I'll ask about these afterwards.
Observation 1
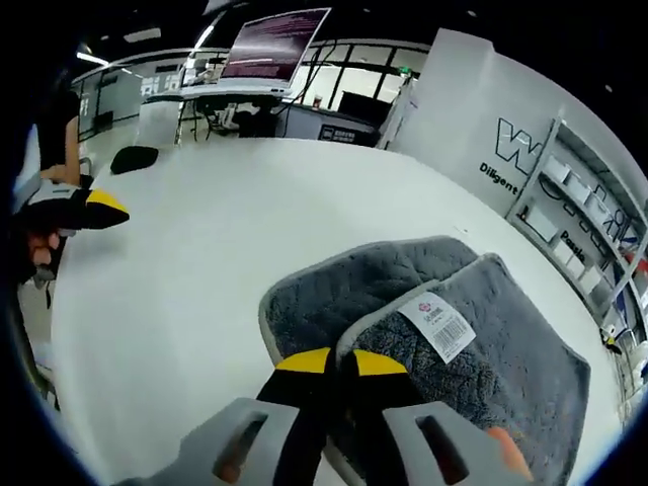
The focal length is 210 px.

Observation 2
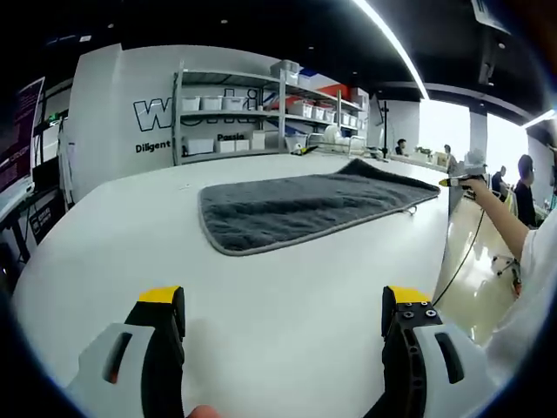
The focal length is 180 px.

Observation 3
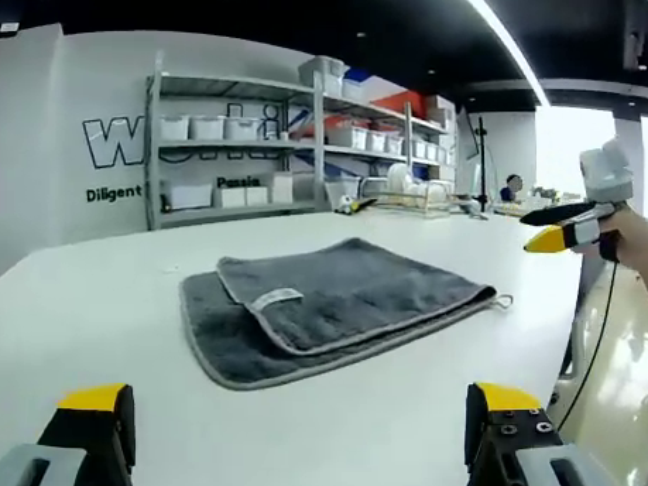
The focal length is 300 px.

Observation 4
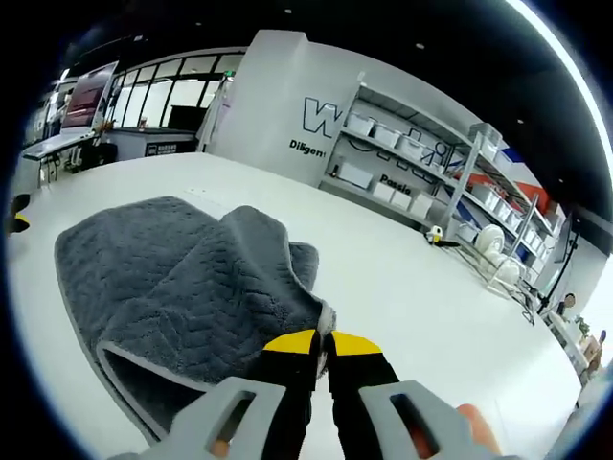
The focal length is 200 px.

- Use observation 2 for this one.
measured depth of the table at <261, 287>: 158 millimetres
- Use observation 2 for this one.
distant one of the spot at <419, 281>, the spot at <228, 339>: the spot at <419, 281>
